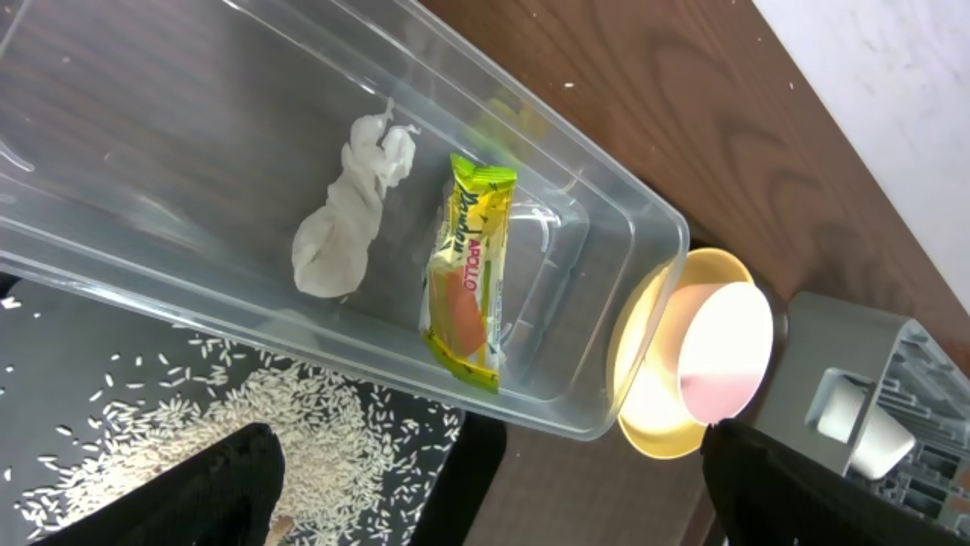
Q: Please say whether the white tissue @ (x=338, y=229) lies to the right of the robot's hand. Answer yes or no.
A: no
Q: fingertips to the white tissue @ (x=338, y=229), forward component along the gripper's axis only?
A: 0.161m
